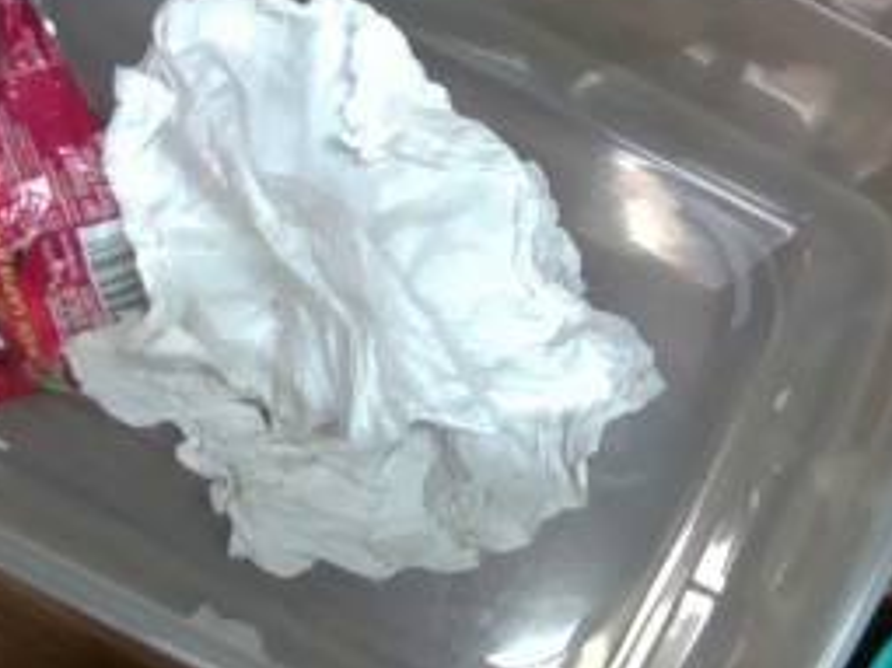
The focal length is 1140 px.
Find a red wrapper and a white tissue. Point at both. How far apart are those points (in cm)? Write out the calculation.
Red wrapper: pixel (36, 257), depth ≈ 29.6 cm
White tissue: pixel (372, 347), depth ≈ 28.8 cm
Offset in the image plane ≈ 9.1 cm
Depth offset = 29.6 - 28.8 = 0.8 cm
Total distance = √(offset in the image plane² + depth offset²) = √(9.1² + 0.8²) = 9.1 cm
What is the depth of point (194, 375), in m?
0.301
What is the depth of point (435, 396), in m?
0.290
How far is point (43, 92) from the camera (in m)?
0.305
